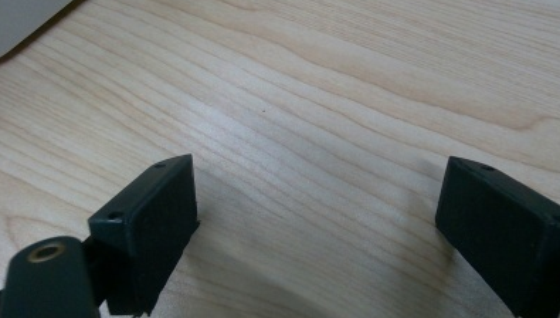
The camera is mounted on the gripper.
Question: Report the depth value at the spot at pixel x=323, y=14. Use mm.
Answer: ~147 mm.

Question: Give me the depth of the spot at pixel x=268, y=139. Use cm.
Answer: ~11.5 cm.

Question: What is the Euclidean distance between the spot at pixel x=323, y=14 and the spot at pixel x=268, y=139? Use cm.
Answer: ~7.4 cm.

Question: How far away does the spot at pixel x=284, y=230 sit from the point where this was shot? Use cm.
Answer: ~9.9 cm.

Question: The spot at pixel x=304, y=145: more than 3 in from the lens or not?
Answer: Yes.

